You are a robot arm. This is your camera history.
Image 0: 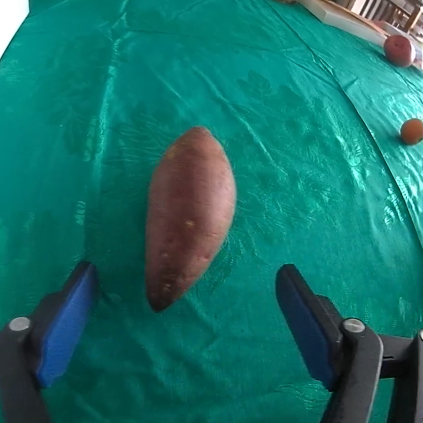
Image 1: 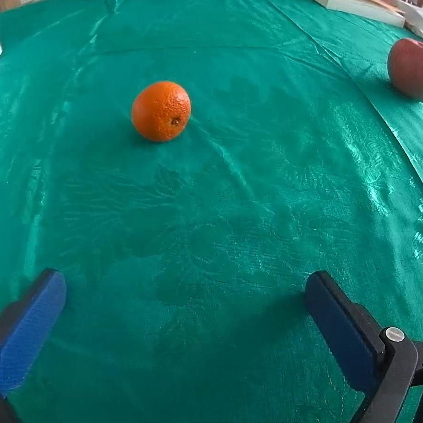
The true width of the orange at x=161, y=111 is 33 mm.
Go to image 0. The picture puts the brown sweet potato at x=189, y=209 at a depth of 113 mm.
